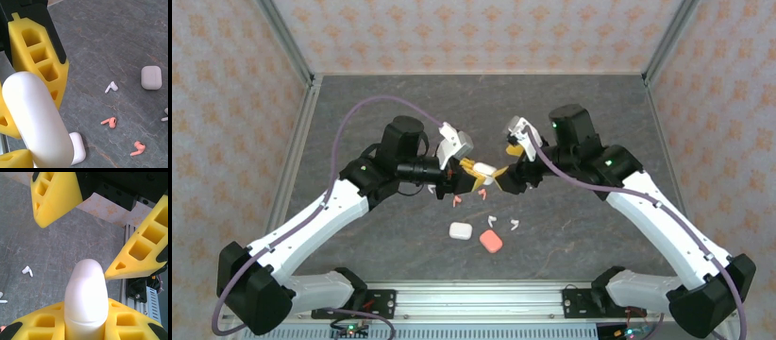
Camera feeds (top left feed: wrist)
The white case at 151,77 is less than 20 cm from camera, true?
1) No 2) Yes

1) No

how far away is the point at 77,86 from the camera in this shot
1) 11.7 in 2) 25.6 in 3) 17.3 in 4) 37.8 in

3) 17.3 in

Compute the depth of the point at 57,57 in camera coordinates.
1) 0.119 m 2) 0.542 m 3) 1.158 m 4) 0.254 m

1) 0.119 m

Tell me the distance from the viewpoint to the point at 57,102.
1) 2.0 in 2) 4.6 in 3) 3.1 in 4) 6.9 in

2) 4.6 in

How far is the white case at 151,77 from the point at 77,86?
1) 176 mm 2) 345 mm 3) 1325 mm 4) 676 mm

1) 176 mm

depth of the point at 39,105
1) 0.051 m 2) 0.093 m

2) 0.093 m

